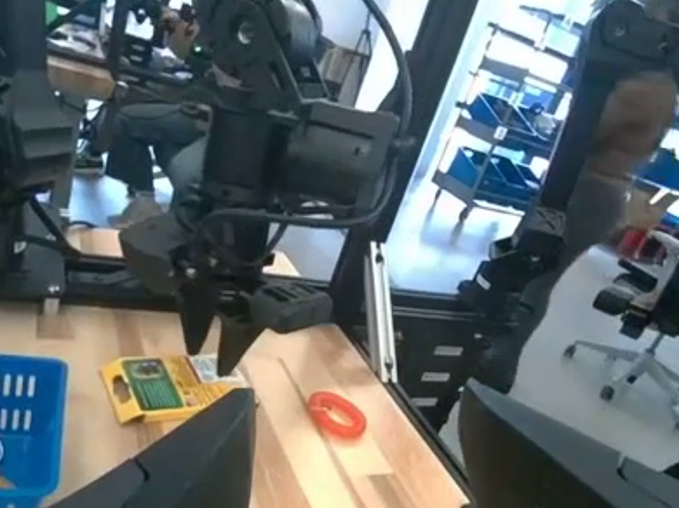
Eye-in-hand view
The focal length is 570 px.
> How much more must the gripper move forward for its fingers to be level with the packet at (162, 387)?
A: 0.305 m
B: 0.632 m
A
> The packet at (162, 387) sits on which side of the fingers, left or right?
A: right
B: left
B
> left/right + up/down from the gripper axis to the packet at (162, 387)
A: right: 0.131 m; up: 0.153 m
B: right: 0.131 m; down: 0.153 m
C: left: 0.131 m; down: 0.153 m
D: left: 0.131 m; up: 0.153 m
C
